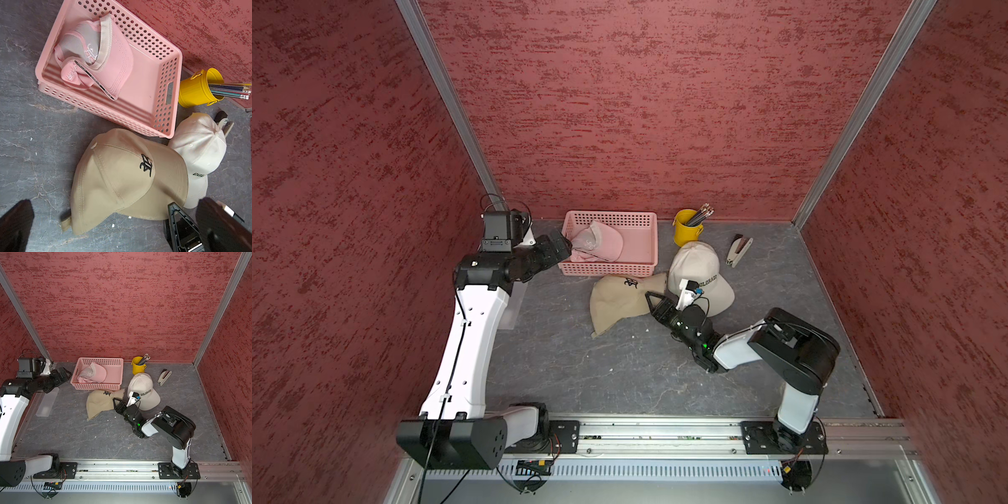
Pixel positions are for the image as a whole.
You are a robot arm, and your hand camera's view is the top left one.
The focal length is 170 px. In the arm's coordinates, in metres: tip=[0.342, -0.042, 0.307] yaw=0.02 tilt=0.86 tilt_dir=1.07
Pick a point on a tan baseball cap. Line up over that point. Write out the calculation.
Tan baseball cap: at (118, 177)
Spot straight below the gripper: (40, 170)
Gap right in the image ~ 0.122 m
Gap up in the image ~ -0.010 m
Image right, in the arm's axes = (cos(yaw), sin(yaw)) = (cos(0.02), sin(0.02)) = (1.000, 0.020)
Image up, in the arm's axes = (-sin(yaw), cos(yaw)) = (-0.020, 1.000)
Move = gap right * image right + gap up * image up = 0.122 * (1.000, 0.020) + (-0.010) * (-0.020, 1.000) = (0.122, -0.008) m
Target = tip + move = (0.342, -0.042) + (0.122, -0.008) = (0.464, -0.050) m
Length of the move = sqrt(0.122**2 + (-0.008)**2) = 0.122 m
Lined up before moving (within 0.02 m)? 0.122 >= 0.02, so no
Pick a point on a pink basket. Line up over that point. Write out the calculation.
Pink basket: at (171, 82)
Spot straight below the gripper: (40, 170)
Gap right in the image ~ 0.320 m
Gap up in the image ~ 0.216 m
Image right, in the arm's axes = (cos(yaw), sin(yaw)) = (cos(0.02), sin(0.02)) = (1.000, 0.020)
Image up, in the arm's axes = (-sin(yaw), cos(yaw)) = (-0.020, 1.000)
Move = gap right * image right + gap up * image up = 0.320 * (1.000, 0.020) + 0.216 * (-0.020, 1.000) = (0.316, 0.222) m
Target = tip + move = (0.342, -0.042) + (0.316, 0.222) = (0.658, 0.180) m
Length of the move = sqrt(0.316**2 + 0.222**2) = 0.386 m
Lined up before moving (within 0.02 m)? 0.386 >= 0.02, so no
